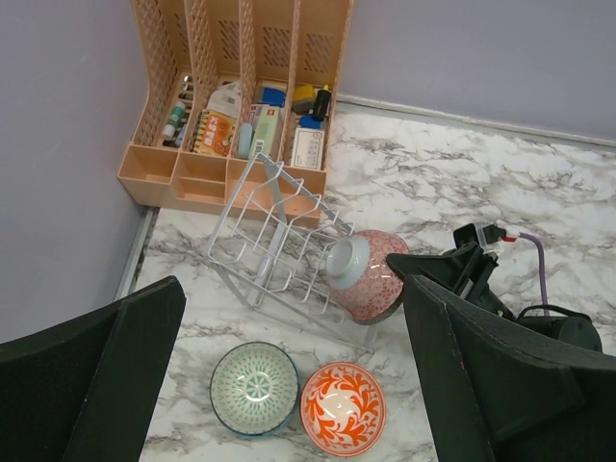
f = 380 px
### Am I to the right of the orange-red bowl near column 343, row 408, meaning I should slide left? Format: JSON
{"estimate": false}

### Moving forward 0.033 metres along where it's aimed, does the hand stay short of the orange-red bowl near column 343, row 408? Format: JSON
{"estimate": true}

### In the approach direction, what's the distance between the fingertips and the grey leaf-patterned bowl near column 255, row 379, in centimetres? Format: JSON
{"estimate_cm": 10.9}

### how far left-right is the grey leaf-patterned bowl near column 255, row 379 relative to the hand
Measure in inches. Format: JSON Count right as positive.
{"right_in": -2.9}

